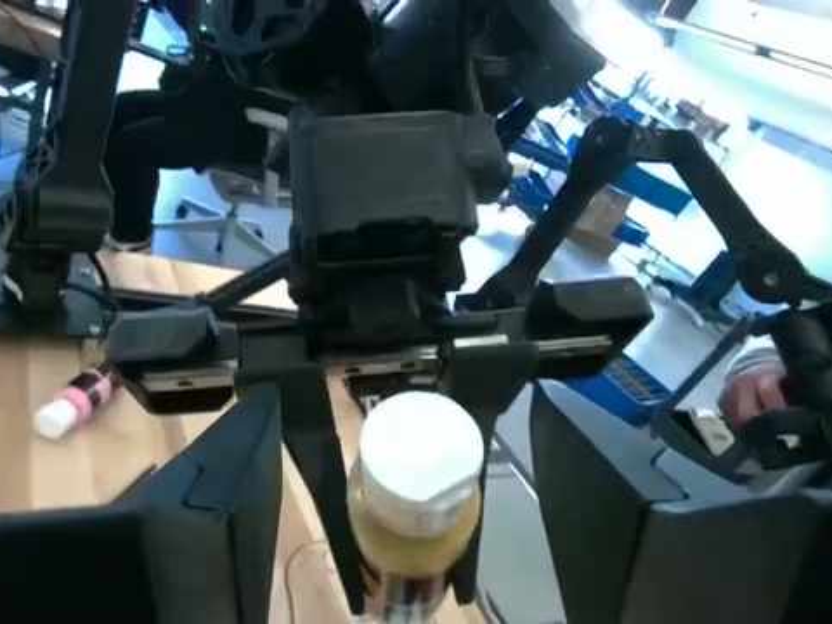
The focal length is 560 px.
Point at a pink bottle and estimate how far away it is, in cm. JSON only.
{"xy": [85, 396], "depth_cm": 47.9}
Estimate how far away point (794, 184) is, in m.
4.151
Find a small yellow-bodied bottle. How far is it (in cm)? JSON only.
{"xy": [416, 503], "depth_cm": 11.4}
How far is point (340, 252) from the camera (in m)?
0.166
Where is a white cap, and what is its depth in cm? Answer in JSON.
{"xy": [420, 432], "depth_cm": 12.1}
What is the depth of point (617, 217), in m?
4.793
